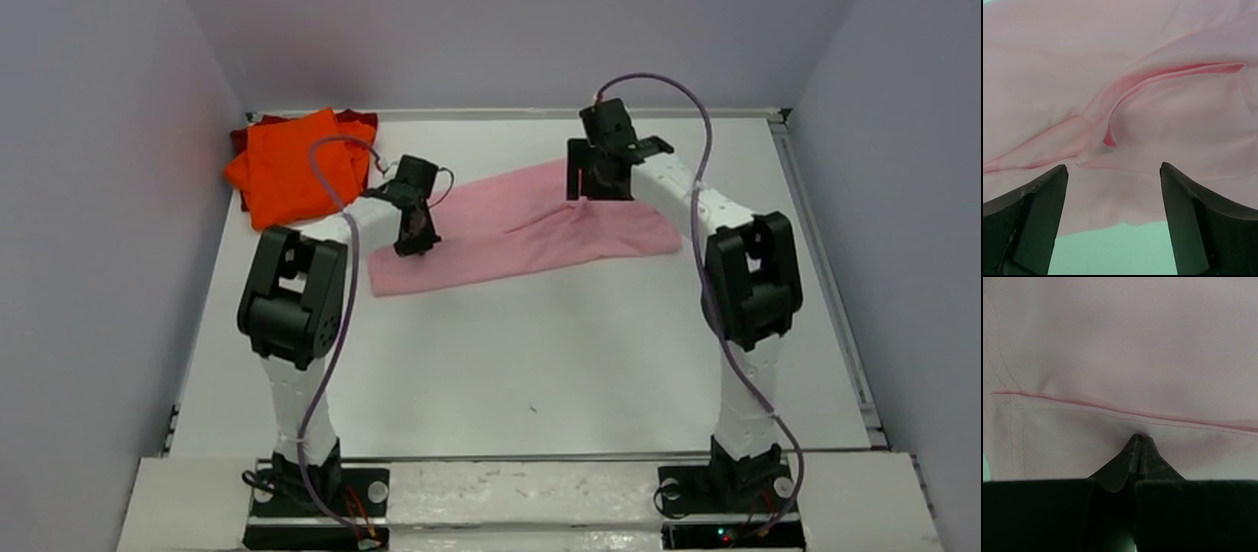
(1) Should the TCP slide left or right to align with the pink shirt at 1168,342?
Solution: right
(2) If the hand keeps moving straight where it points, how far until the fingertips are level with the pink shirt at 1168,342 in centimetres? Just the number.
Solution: 2.9
